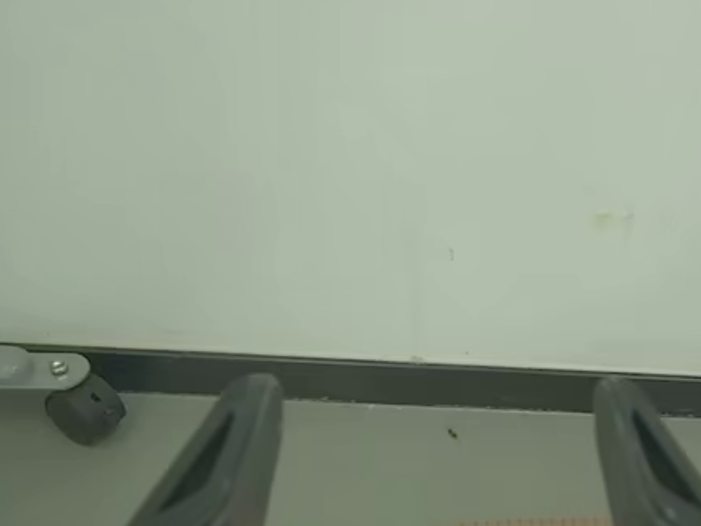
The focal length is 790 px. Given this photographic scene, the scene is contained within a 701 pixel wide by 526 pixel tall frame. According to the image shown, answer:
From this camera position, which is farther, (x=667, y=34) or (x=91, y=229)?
(x=91, y=229)

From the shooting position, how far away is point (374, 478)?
641 millimetres

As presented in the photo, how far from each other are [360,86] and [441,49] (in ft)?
0.203

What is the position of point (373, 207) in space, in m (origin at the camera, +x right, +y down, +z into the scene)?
(0.021, -0.042, 0.615)

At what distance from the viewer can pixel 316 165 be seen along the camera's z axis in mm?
601

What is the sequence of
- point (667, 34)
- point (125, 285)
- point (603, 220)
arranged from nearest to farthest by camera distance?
point (667, 34) → point (603, 220) → point (125, 285)

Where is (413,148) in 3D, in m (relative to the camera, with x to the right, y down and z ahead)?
(0.050, -0.084, 0.587)

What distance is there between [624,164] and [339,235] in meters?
0.226

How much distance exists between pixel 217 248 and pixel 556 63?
0.296m

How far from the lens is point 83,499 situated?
2.060ft

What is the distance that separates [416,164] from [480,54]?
9.2cm

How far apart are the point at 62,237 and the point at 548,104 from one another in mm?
392

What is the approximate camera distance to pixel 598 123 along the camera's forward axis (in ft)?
1.846

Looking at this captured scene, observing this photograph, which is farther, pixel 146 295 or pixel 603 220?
pixel 146 295

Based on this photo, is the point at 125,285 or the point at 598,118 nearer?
the point at 598,118

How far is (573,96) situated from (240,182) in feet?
0.833

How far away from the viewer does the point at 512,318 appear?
65.7cm

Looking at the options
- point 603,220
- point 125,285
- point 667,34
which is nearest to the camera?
point 667,34

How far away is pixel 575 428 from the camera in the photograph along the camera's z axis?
681 millimetres

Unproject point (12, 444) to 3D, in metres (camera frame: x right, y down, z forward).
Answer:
(-0.288, 0.156, 0.679)

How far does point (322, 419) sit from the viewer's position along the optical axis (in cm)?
69.9

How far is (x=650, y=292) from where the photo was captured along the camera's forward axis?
24.86 inches

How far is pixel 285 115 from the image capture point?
582 millimetres
